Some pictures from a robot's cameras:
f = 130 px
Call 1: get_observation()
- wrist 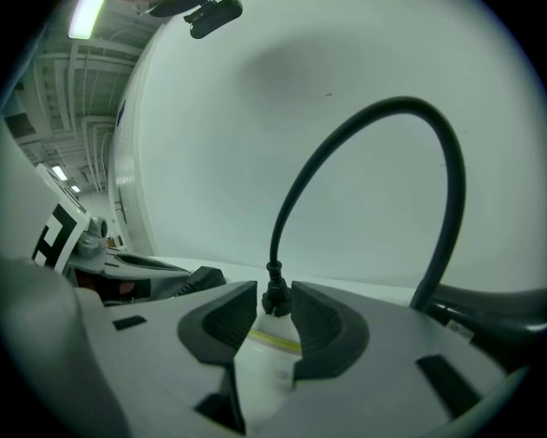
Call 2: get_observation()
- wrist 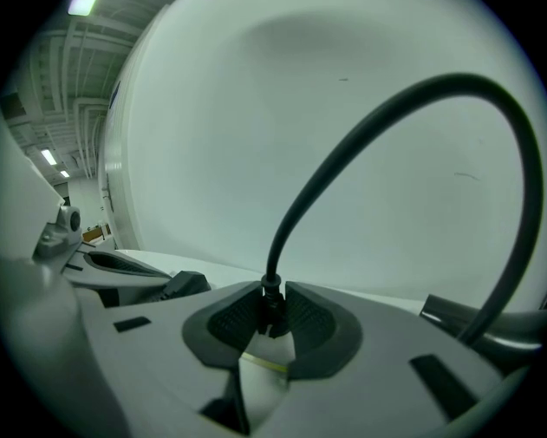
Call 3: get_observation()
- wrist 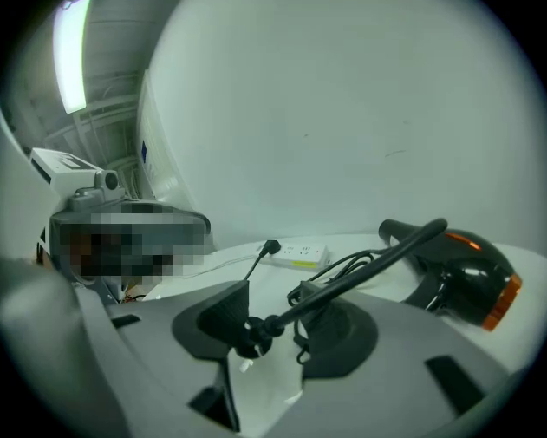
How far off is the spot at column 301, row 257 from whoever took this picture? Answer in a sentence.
Seen from the camera, the spot at column 301, row 257 lies at a depth of 10.4 inches.
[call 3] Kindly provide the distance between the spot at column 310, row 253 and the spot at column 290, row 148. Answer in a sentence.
A string stretched from the spot at column 310, row 253 to the spot at column 290, row 148 would measure 8.6 inches.
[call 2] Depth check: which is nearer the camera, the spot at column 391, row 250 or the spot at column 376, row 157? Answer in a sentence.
Comparing the spot at column 391, row 250 with the spot at column 376, row 157, the nearer to the camera is the spot at column 376, row 157.
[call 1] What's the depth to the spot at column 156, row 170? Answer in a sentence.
The camera is separated from the spot at column 156, row 170 by 10.4 inches.
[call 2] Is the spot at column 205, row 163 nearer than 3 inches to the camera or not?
No
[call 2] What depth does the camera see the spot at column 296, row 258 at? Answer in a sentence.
The spot at column 296, row 258 lies at roughly 6.5 inches from the camera.
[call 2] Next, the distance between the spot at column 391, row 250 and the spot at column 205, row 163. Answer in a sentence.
The real-world distance between the spot at column 391, row 250 and the spot at column 205, row 163 is approximately 10.1 inches.
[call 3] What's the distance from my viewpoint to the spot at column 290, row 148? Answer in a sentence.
The spot at column 290, row 148 has a depth from the camera of 9.6 inches.
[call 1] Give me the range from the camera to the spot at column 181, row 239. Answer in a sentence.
The camera depth at the spot at column 181, row 239 is 11.9 inches.
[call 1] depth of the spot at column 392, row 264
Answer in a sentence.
Looking through the camera, the spot at column 392, row 264 is about 5.2 inches away.
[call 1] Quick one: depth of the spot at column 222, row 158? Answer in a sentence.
From the lens, the spot at column 222, row 158 is about 7.0 inches away.
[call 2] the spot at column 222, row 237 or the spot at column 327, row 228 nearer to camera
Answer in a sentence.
Comparing how far the spot at column 222, row 237 and the spot at column 327, row 228 are from the camera, the nearer is the spot at column 327, row 228.
